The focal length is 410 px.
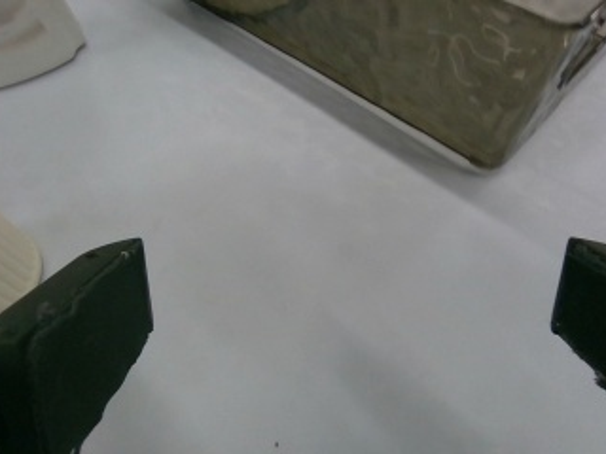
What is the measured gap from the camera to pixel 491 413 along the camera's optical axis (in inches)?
5.71

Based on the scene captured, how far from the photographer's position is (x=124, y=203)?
20.1cm

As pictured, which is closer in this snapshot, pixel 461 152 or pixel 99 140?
pixel 461 152

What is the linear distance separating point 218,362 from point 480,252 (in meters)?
0.12

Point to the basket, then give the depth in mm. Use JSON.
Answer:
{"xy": [444, 65], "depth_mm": 175}

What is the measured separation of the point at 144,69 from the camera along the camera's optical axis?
0.840 feet

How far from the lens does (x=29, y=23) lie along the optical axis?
233mm

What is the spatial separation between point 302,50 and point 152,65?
0.10m

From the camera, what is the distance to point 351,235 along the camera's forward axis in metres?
0.19

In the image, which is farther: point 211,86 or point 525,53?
point 211,86

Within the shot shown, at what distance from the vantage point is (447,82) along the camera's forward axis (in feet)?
0.59

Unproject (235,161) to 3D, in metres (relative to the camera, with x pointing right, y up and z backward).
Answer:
(-0.034, 0.033, -0.212)

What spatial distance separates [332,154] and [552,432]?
5.89 inches

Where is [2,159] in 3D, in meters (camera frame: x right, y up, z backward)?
(-0.159, 0.036, -0.220)

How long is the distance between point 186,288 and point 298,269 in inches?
1.89

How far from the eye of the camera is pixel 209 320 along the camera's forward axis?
0.17m

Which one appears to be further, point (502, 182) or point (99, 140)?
point (99, 140)

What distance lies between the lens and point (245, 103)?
0.773ft
